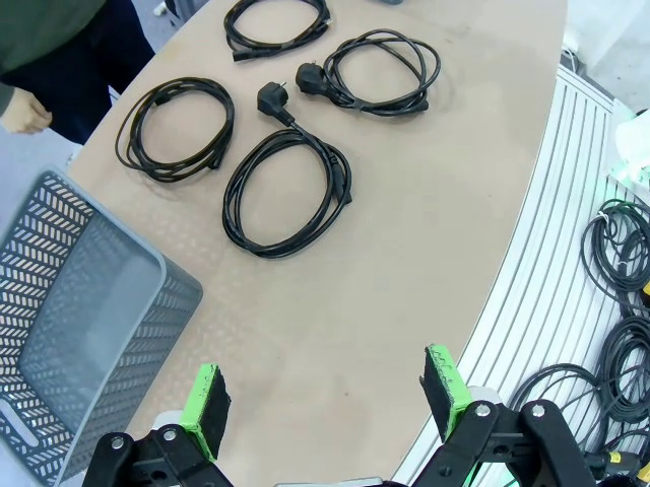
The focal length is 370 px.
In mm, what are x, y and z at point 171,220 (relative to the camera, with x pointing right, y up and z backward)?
(-193, 34, -434)

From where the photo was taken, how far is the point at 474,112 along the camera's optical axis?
0.465 meters

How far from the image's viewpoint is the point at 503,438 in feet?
0.277

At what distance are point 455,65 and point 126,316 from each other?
1.889 feet

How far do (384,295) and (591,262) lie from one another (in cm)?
45.8

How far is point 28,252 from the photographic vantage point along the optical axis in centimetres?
34.6

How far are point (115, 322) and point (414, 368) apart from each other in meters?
0.367

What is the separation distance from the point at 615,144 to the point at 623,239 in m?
0.215

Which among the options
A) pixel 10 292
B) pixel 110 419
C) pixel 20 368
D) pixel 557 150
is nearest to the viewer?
pixel 110 419

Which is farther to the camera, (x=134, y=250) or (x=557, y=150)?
(x=557, y=150)

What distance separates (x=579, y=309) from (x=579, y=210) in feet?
0.621

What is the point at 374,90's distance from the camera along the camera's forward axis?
1.549 ft

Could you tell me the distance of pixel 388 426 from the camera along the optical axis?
0.379 meters

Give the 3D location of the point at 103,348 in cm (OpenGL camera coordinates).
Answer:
(-28.0, -12.7, -39.4)

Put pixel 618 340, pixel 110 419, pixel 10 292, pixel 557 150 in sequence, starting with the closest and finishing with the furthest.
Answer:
pixel 110 419, pixel 10 292, pixel 618 340, pixel 557 150

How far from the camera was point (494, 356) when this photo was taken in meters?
0.534

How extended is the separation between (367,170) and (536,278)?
0.363 meters

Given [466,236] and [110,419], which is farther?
[466,236]

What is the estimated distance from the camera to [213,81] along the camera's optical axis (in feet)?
1.528

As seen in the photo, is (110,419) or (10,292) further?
(10,292)

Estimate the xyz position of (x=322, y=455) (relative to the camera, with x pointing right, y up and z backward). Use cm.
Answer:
(-0.3, -23.5, -37.2)

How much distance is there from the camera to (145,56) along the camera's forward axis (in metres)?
0.809

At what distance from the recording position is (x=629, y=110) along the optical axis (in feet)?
2.017
